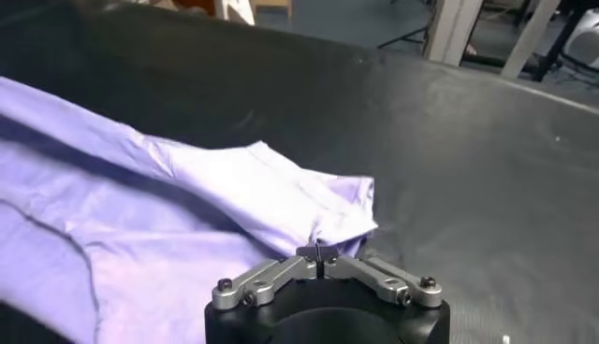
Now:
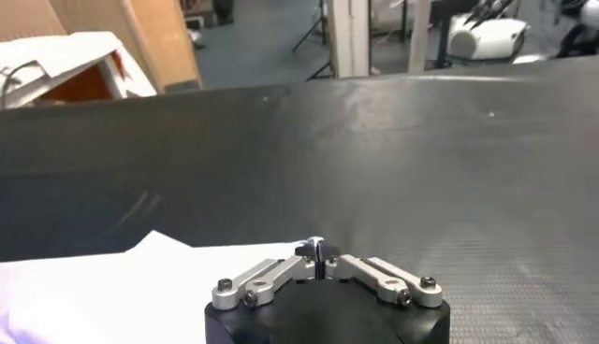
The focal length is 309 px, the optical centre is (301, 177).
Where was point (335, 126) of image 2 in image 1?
[413, 106]
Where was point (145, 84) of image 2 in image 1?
[245, 5]
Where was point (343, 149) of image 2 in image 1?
[413, 128]
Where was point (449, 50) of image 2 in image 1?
[566, 49]
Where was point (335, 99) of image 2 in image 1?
[421, 80]
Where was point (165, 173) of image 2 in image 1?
[264, 102]
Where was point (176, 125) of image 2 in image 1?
[279, 63]
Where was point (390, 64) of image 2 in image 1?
[492, 46]
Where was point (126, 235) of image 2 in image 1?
[231, 142]
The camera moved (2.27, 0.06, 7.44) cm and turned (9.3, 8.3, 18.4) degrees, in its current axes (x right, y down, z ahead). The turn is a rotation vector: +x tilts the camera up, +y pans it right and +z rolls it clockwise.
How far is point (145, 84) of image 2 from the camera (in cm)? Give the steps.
In image 1: (245, 5)
Lens distortion: small
Corrected for the turn = (245, 5) rotated by (-9.3, -8.3, -18.4) degrees = (160, 91)
Parallax in x = 160 − 145 = 15 px
Pixels from centre = 160 − 301 = -141 px
Depth = (focal length × move right − pixels from centre × move ahead) / parallax = (309 × 2.27 − (-141) × 7.44) / 15 = (701.43 − (-1049.04)) / 15 = 1750.47 / 15 = 116.7 cm
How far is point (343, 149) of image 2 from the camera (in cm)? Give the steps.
In image 1: (413, 128)
Lens distortion: small
Corrected for the turn = (413, 128) rotated by (-9.3, -8.3, -18.4) degrees = (352, 155)
Parallax in x = 352 − 343 = 9 px, too small to triangulate
Estimated depth ≈ 32.8 cm
